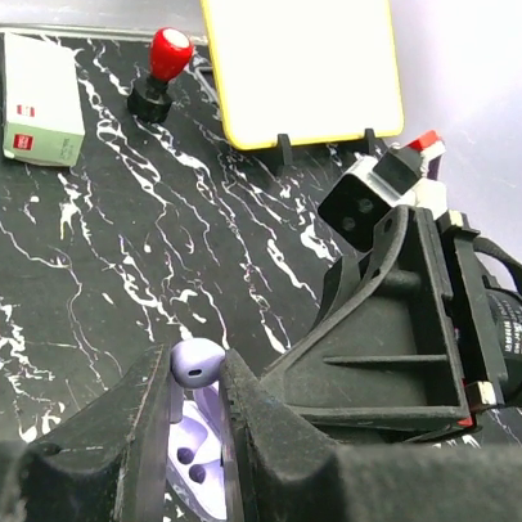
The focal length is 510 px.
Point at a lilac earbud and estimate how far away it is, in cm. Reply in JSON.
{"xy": [197, 358], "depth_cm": 14.1}
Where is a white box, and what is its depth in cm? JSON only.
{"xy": [43, 100], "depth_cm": 37.5}
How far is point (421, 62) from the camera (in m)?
0.638
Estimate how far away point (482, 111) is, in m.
0.595
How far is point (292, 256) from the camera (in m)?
0.456
